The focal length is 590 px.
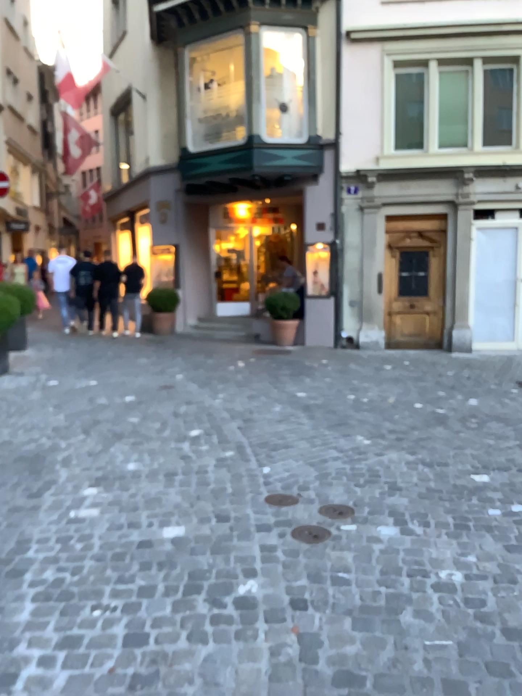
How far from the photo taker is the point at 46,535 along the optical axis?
295cm

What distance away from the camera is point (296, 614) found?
223 cm

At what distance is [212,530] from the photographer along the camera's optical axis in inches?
117

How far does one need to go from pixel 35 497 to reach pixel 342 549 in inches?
72.7

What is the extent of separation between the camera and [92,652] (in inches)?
80.1

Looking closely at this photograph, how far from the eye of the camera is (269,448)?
174 inches

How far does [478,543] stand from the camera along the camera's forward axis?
109 inches

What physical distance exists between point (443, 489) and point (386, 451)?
80 centimetres

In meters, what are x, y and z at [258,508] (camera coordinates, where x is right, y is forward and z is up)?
(-0.01, 3.26, -0.93)

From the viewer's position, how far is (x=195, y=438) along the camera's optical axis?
15.5 ft

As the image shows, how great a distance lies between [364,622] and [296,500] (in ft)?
3.99

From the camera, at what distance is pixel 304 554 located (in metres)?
2.71

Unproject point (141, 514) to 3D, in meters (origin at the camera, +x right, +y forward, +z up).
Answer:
(-0.64, 3.20, -0.94)

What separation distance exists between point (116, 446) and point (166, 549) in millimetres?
1860

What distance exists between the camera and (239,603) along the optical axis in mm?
2311

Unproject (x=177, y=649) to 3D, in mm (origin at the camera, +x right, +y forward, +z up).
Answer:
(-288, 2039, -1071)
